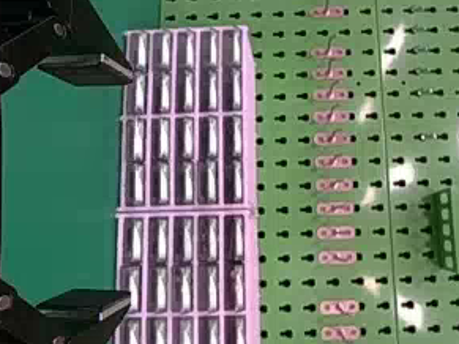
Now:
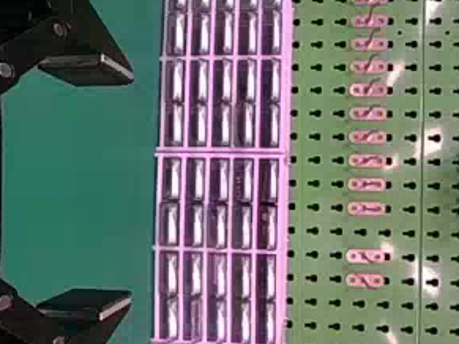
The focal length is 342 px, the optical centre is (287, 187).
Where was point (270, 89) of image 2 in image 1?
[232, 145]
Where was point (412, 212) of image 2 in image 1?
[383, 258]
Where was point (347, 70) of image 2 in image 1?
[311, 120]
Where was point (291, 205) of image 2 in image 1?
[261, 258]
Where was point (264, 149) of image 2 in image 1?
[228, 205]
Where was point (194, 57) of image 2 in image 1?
[155, 115]
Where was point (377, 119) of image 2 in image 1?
[342, 166]
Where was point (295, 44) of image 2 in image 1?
[259, 97]
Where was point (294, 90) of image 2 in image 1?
[259, 141]
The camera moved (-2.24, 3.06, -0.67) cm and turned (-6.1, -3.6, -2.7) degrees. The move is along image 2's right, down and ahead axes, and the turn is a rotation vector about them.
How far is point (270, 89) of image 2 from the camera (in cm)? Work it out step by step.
In image 1: (232, 145)
Lens distortion: small
Without the rotation = (232, 145) rotated by (6.1, 3.6, 2.7) degrees = (256, 106)
Parallax in y = 106 − 89 = 17 px
Pixels from centre = 106 − 187 = -81 px
Depth = (focal length × move down − pixels from centre × move ahead) ÷ parallax = (342 × 3.06 − (-81) × (-0.67)) ÷ 17 = (1046.52 − 54.27) ÷ 17 = 992.25 ÷ 17 = 58.4 cm
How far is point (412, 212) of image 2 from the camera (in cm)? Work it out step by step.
In image 1: (383, 258)
Lens distortion: small
Without the rotation = (383, 258) rotated by (6.1, 3.6, 2.7) degrees = (402, 227)
Parallax in y = 227 − 212 = 15 px
Pixels from centre = 227 − 187 = 40 px
Depth = (focal length × move down − pixels from centre × move ahead) ÷ parallax = (342 × 3.06 − 40 × (-0.67)) ÷ 15 = (1046.52 − (-26.8)) ÷ 15 = 1073.32 ÷ 15 = 71.6 cm
